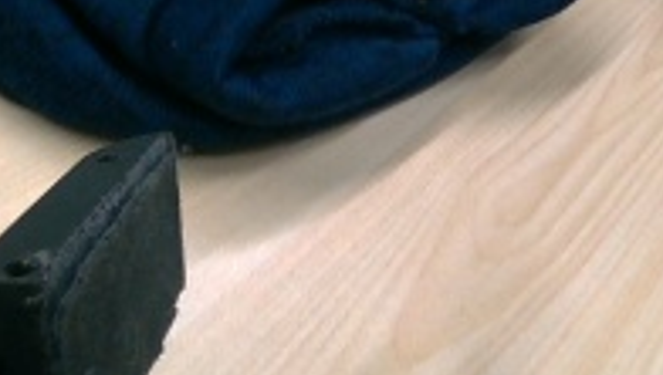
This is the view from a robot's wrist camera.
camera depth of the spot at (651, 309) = 18 centimeters
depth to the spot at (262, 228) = 18 centimeters
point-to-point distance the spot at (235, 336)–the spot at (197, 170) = 5 centimeters
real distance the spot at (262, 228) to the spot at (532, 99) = 10 centimeters
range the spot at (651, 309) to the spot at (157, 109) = 13 centimeters
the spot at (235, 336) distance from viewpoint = 16 centimeters
